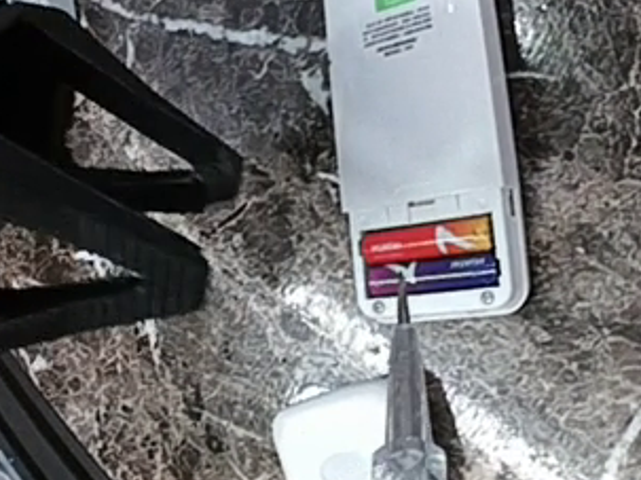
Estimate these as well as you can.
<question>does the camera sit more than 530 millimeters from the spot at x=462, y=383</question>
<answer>No.</answer>
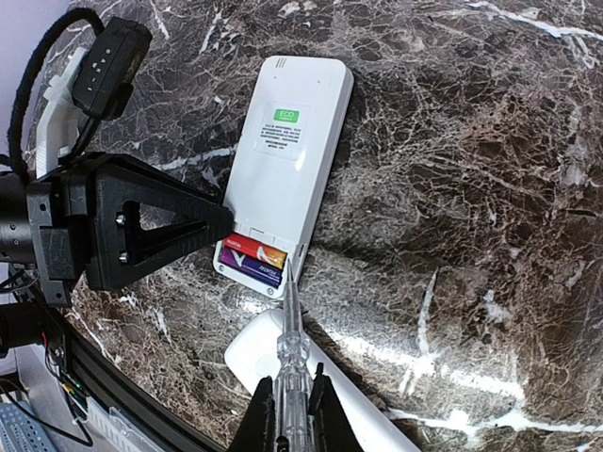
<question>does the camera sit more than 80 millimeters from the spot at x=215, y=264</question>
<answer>Yes.</answer>
